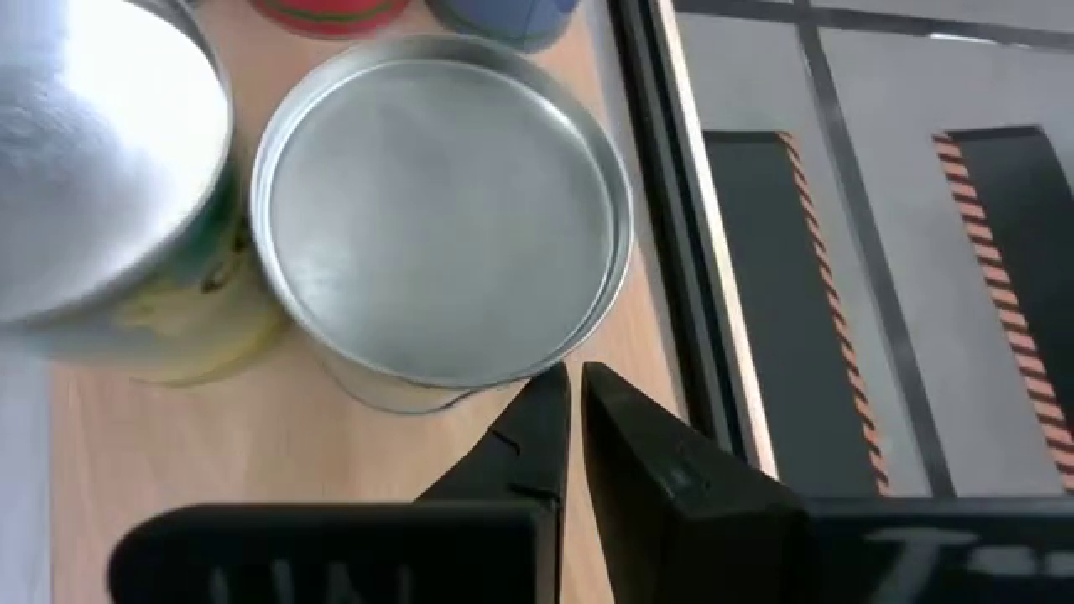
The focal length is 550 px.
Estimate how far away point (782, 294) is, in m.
1.255
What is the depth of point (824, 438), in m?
1.192
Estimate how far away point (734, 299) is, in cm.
26.0
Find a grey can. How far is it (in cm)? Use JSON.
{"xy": [442, 215], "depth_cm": 11.7}
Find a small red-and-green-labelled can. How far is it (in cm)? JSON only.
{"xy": [341, 26], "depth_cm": 20.2}
